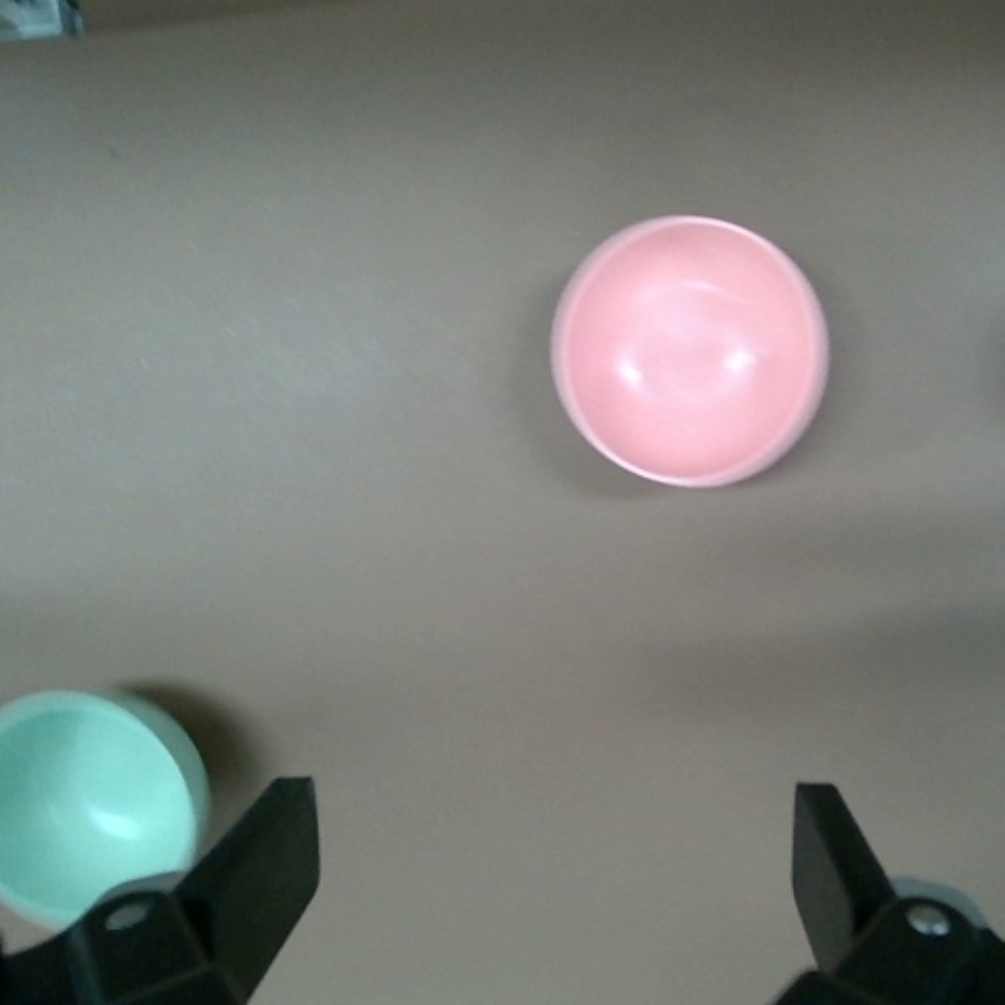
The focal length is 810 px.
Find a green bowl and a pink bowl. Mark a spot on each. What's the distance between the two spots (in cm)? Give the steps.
Green bowl: pixel (82, 796), depth ≈ 49.5 cm
Pink bowl: pixel (687, 344), depth ≈ 45.2 cm
Difference in the image plane ≈ 45.7 cm
Depth difference = 49.5 − 45.2 = 4.3 cm
Distance = √(difference in the image plane² + depth difference²) = √(45.7² + 4.3²) = 45.9 cm
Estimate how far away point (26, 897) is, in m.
0.470
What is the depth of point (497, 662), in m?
0.490
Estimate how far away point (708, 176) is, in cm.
45.8
